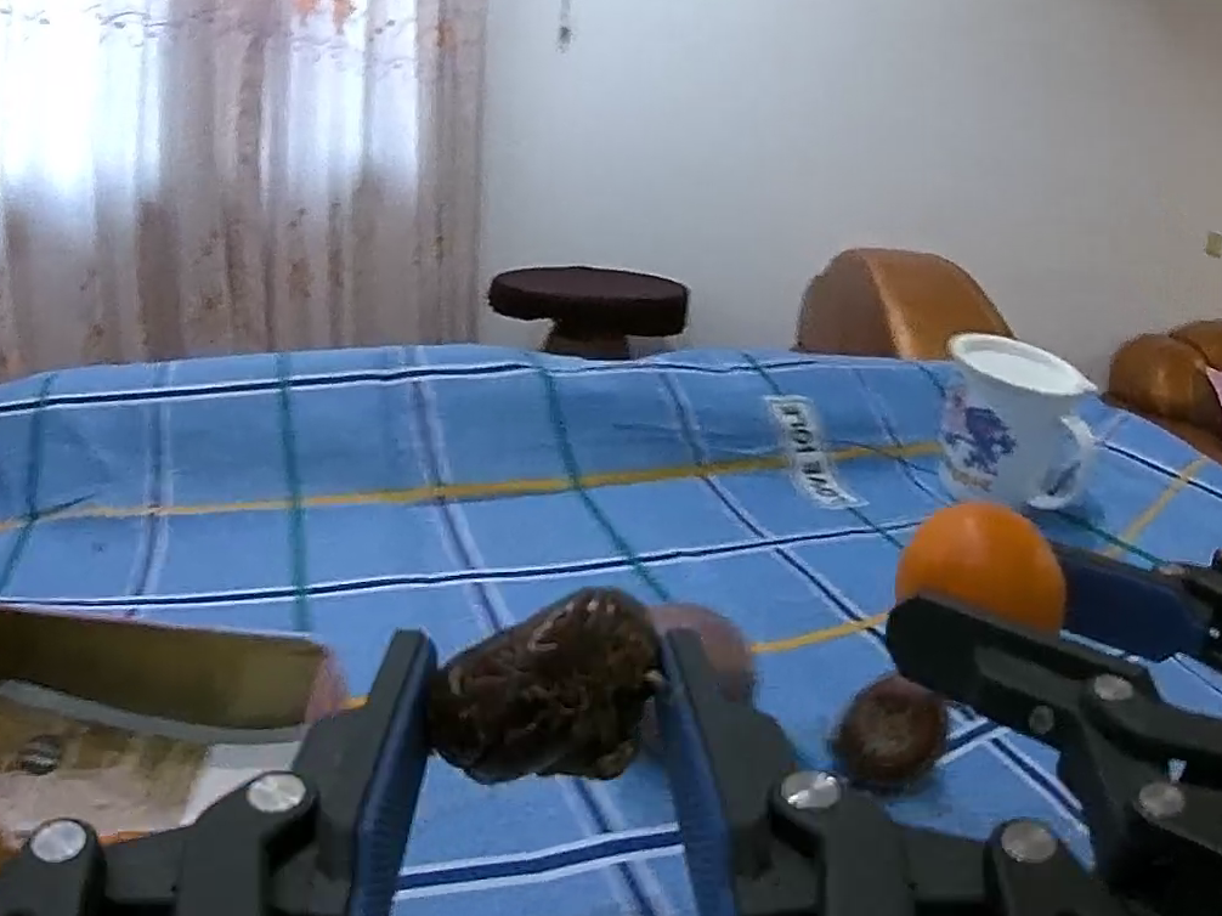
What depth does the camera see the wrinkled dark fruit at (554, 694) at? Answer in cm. 9.8 centimetres
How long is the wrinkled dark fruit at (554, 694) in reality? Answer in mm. 34 millimetres
